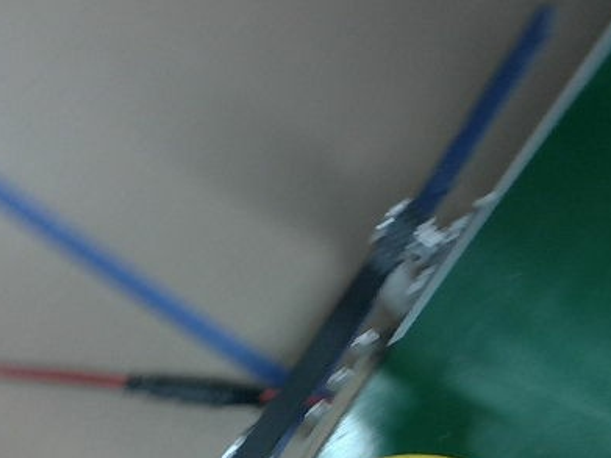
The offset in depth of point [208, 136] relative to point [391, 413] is 8.9 centimetres.
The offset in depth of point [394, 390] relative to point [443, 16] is -7.4 centimetres.
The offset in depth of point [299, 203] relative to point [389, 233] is 4.9 centimetres.
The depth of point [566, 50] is 29.8 centimetres.
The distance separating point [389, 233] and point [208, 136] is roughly 10.0 centimetres.
